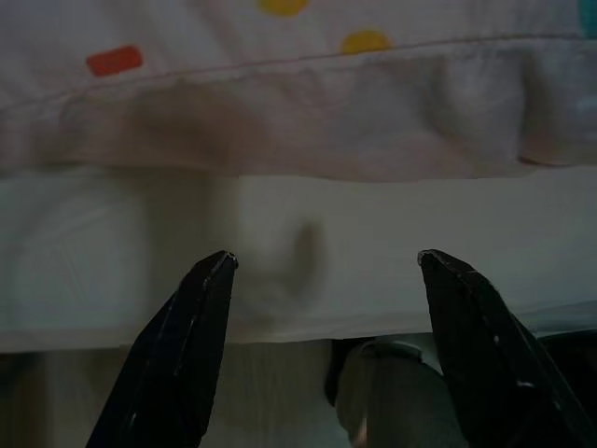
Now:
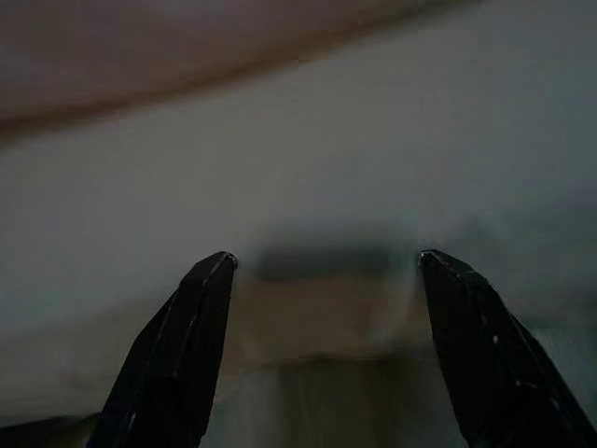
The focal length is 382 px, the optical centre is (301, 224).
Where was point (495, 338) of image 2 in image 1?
on the gripper
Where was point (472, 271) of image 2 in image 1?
on the gripper
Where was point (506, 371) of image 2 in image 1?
on the gripper
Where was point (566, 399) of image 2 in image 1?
on the gripper
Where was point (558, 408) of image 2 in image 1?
on the gripper
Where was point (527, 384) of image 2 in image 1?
on the gripper
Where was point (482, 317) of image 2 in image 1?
on the gripper
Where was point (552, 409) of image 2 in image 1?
on the gripper
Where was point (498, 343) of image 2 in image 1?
on the gripper
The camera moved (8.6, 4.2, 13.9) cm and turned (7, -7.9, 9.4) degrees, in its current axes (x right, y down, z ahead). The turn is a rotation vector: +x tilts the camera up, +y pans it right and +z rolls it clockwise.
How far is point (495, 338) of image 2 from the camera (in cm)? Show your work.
Same point in image 1: it moves with the camera, so can't triangulate
Depth ~ 7.3 cm
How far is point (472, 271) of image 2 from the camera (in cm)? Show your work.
Same point in image 1: it moves with the camera, so can't triangulate
Depth ~ 9.1 cm
